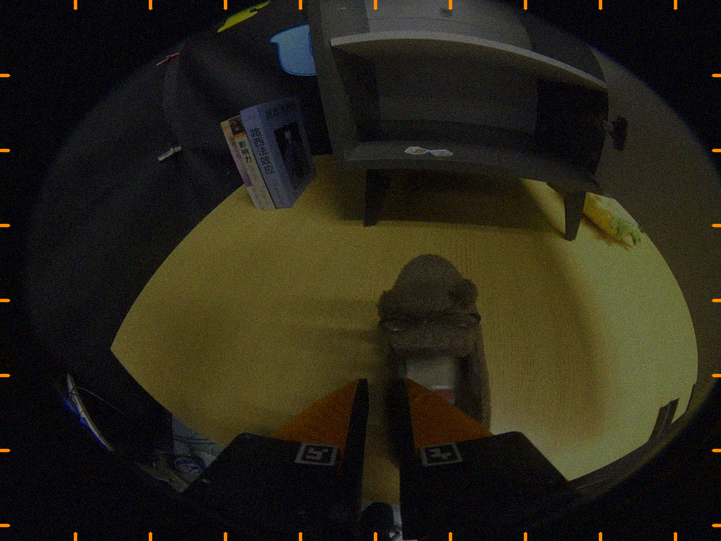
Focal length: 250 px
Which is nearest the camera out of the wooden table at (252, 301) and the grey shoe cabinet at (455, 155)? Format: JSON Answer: {"answer": "grey shoe cabinet"}
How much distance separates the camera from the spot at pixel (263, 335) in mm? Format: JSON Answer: {"answer_mm": 260}
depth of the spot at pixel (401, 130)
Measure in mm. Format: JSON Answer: {"answer_mm": 344}
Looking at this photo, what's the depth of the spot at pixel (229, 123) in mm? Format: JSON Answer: {"answer_mm": 298}
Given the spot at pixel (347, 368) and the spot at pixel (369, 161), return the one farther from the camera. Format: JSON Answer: {"answer": "spot at pixel (369, 161)"}
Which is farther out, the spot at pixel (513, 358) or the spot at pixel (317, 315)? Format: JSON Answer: {"answer": "spot at pixel (317, 315)"}
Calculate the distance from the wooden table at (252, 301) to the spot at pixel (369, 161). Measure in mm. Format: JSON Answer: {"answer_mm": 244}
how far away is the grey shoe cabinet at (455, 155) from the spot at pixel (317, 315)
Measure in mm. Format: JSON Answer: {"answer_mm": 267}
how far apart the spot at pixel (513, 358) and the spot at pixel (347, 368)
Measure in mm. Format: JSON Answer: {"answer_mm": 164}
